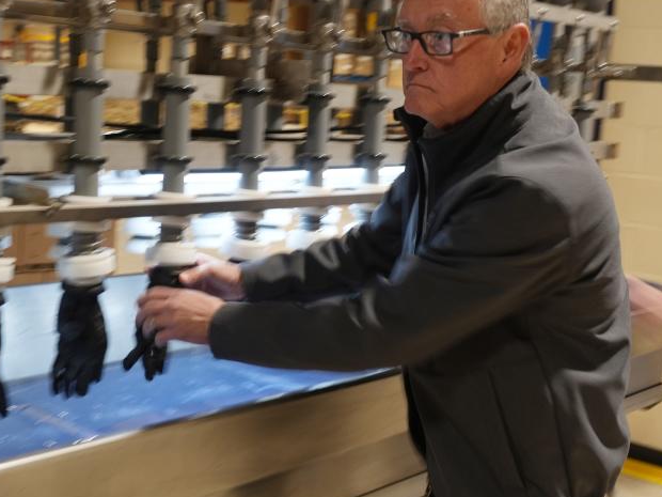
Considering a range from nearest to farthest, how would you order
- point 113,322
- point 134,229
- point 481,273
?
point 481,273
point 134,229
point 113,322

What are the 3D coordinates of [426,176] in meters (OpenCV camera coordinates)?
(0.13, -0.10, 1.31)

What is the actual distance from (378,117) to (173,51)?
494mm

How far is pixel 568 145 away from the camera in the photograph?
1192 millimetres

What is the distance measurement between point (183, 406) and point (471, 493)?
18.0 inches

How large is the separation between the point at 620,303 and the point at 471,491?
318 mm

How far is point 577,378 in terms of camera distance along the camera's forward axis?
1240 mm

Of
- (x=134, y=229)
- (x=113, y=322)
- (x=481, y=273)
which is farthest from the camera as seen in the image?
(x=113, y=322)

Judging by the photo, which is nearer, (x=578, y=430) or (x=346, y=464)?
(x=578, y=430)

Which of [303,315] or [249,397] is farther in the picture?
[249,397]

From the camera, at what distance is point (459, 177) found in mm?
1245

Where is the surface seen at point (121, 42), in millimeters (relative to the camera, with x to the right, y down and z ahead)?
(-1398, -1373, 6448)

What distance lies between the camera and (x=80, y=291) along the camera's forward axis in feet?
4.28

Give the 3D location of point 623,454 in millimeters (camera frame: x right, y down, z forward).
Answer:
(397, 280, 1339)

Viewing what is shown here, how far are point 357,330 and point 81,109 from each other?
0.46 meters

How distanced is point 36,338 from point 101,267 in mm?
422

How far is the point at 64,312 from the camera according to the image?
1320 mm

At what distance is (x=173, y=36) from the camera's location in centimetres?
136

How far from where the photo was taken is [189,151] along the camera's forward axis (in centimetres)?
142

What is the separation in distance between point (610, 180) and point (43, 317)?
2125 millimetres

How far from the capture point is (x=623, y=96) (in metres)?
3.22

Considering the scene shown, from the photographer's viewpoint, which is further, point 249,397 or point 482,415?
point 249,397

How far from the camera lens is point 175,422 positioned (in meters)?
1.25
